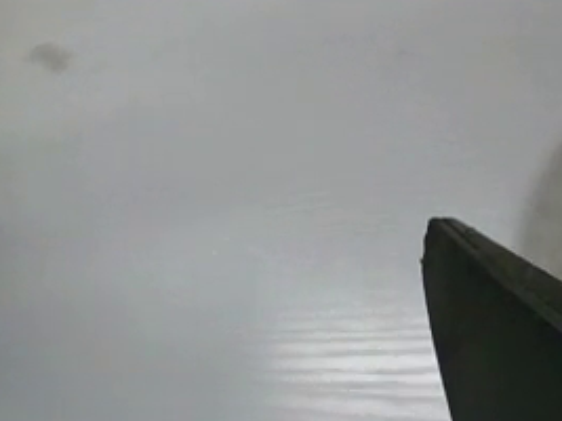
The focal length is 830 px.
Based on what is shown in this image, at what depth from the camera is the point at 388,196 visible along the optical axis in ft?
1.076

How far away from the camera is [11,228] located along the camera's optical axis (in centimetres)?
42.8

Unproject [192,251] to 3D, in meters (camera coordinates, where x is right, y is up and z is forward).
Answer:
(-0.040, -0.018, 0.369)

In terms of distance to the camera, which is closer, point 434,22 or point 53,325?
point 434,22

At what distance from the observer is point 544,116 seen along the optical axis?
0.997 ft

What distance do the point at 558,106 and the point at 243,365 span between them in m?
0.159

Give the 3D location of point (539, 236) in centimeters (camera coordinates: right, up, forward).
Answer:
(9.0, -0.9, 29.7)

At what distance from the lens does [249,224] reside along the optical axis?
0.357m

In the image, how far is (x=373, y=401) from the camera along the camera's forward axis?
0.316 meters

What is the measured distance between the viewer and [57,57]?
0.437m

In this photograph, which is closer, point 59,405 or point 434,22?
point 434,22

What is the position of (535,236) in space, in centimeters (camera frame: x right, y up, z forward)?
(8.8, -0.9, 29.8)

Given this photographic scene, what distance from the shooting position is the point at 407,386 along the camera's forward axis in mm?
311

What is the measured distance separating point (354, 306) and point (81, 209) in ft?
0.510

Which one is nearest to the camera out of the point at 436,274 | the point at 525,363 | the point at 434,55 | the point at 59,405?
the point at 525,363

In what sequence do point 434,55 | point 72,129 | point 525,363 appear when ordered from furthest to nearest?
point 72,129
point 434,55
point 525,363

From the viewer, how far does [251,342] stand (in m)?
0.346

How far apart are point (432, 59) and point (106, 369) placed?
0.199 meters

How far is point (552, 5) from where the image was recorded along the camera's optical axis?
309mm

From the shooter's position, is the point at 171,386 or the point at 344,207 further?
the point at 171,386

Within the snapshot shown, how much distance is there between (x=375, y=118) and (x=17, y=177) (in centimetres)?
20.5

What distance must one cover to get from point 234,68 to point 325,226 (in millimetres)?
89

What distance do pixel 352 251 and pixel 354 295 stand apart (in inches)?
0.68
